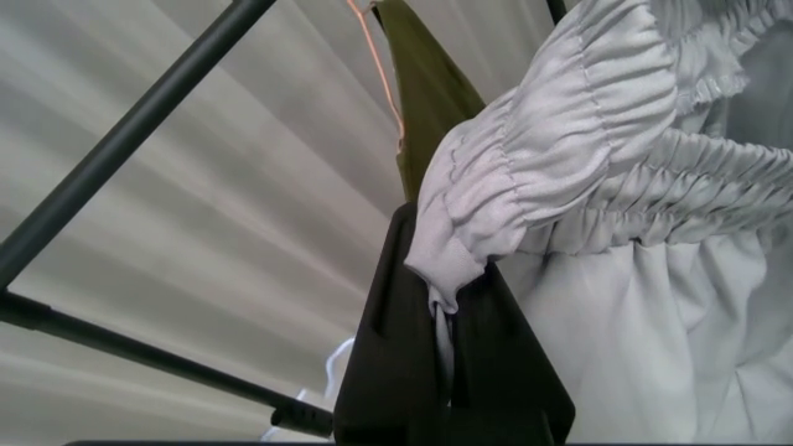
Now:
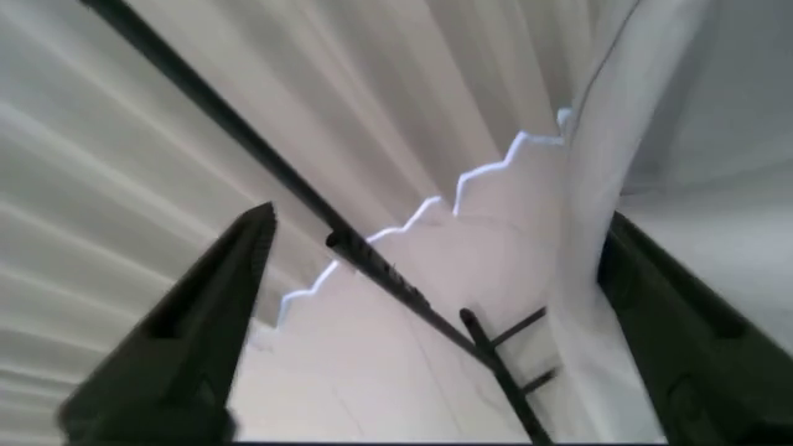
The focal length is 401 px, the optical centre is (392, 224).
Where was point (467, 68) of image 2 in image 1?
[379, 196]
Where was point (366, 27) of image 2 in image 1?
[281, 191]
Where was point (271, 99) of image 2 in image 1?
[210, 271]
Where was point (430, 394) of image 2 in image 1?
out of view
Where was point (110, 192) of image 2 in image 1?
[65, 400]
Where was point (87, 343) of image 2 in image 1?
out of view
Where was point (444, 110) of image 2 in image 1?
[370, 234]
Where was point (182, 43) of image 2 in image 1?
[118, 250]
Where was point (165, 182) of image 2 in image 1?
[120, 374]
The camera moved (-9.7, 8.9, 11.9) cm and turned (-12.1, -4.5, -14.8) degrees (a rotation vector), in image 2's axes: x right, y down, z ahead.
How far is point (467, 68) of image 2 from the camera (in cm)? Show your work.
Match in image 1: (379, 196)
Lens distortion: small
With the camera's turn undone = (379, 196) rotated by (12.1, 4.5, 14.8) degrees = (429, 111)
Disparity in y = 111 - 68 = 43 px
Pixels from centre = 111 - 224 = -113 px
Depth = (focal length * move down - pixels from centre * move ahead) / disparity = (401 * 8.9 - (-113) * 11.9) / 43 = (3568.9 - (-1344.7)) / 43 = 4913.6 / 43 = 114.3 cm
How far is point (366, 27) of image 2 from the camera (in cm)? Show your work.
Match in image 1: (281, 191)
Lens distortion: small
With the camera's turn undone = (281, 191) rotated by (12.1, 4.5, 14.8) degrees = (333, 81)
Disparity in y = 81 - 27 = 54 px
Pixels from centre = 81 - 224 = -143 px
Depth = (focal length * move down - pixels from centre * move ahead) / disparity = (401 * 8.9 - (-143) * 11.9) / 54 = (3568.9 - (-1701.7)) / 54 = 5270.6 / 54 = 97.6 cm
